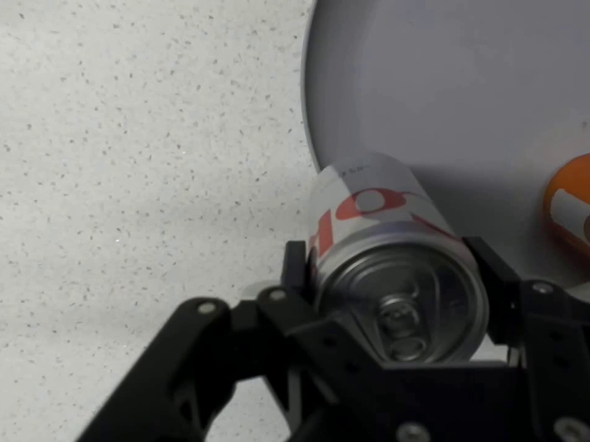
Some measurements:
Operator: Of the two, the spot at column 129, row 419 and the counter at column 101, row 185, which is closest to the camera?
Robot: That's the spot at column 129, row 419.
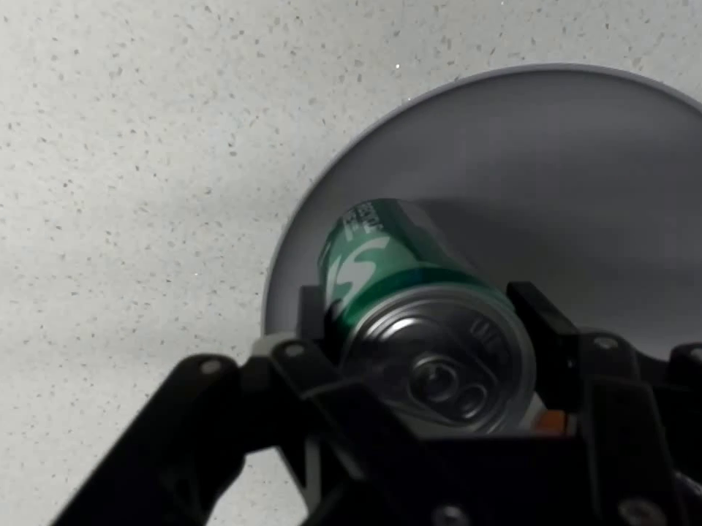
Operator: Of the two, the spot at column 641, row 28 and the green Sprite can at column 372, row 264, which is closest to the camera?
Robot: That's the green Sprite can at column 372, row 264.
